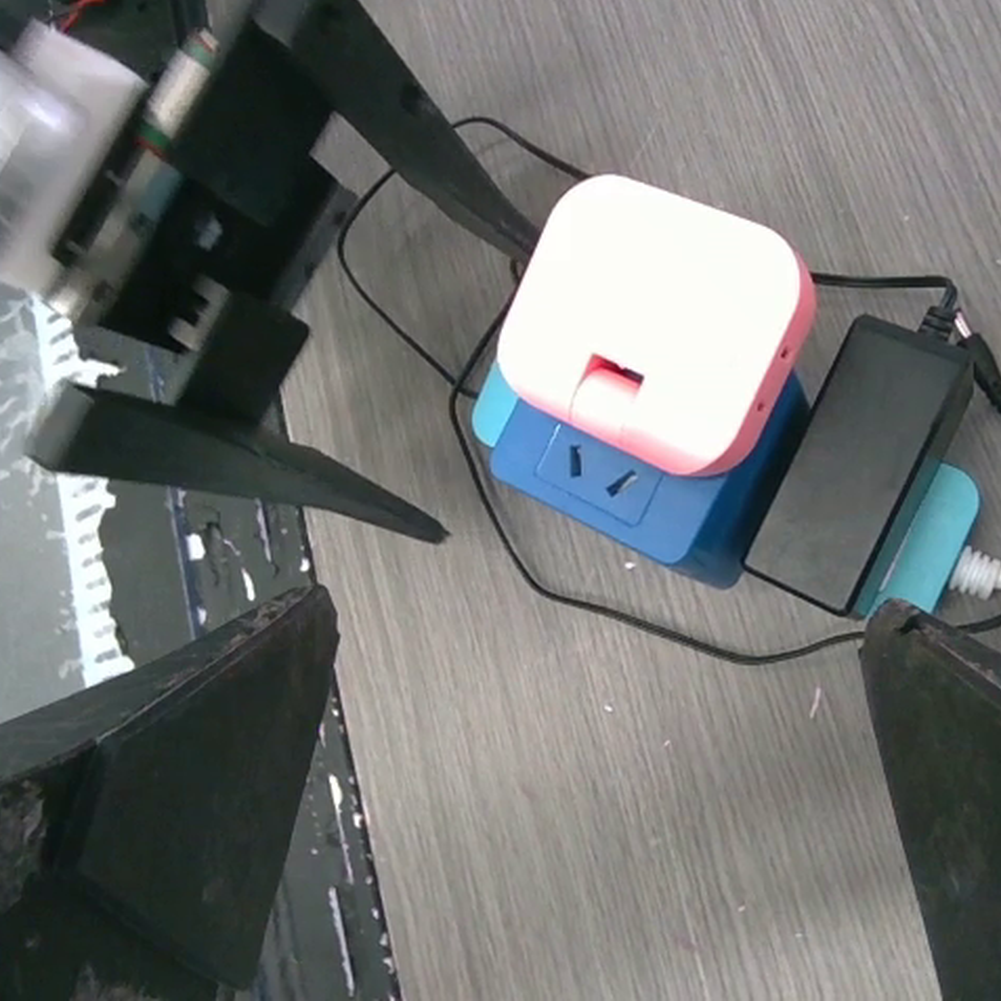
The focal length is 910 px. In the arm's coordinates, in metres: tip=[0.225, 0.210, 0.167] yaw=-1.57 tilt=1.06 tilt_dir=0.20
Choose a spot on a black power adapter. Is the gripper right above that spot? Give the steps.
Black power adapter: at (892, 401)
Where the gripper would land: (756, 633)
Error right in the picture ~ 0.047 m
Error up in the picture ~ 0.054 m
Picture right, in the arm's axes = (cos(yaw), sin(yaw)) = (cos(-1.57), sin(-1.57)) = (0.001, -1.000)
Picture up, in the arm's axes = (-sin(yaw), cos(yaw)) = (1.000, 0.001)
Move = error right * picture right + error up * picture up = 0.047 * (0.001, -1.000) + 0.054 * (1.000, 0.001) = (0.054, -0.047) m
New position = tip + move = (0.225, 0.210) + (0.054, -0.047) = (0.279, 0.163) m
Distance to move = sqrt(0.054**2 + (-0.047)**2) = 0.072 m
Lined up (within 0.02 m)? 0.072 >= 0.02, so no
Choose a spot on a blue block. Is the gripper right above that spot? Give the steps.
Blue block: at (680, 519)
Where the gripper would land: (756, 633)
Error right in the picture ~ -0.001 m
Error up in the picture ~ 0.025 m
Picture right, in the arm's axes = (cos(yaw), sin(yaw)) = (cos(-1.57), sin(-1.57)) = (0.001, -1.000)
Picture up, in the arm's axes = (-sin(yaw), cos(yaw)) = (1.000, 0.001)
Move = error right * picture right + error up * picture up = -0.001 * (0.001, -1.000) + 0.025 * (1.000, 0.001) = (0.025, 0.001) m
New position = tip + move = (0.225, 0.210) + (0.025, 0.001) = (0.250, 0.211) m
Distance to move = sqrt(0.025**2 + 0.001**2) = 0.025 m
Lined up (within 0.02 m)? 0.025 >= 0.02, so no
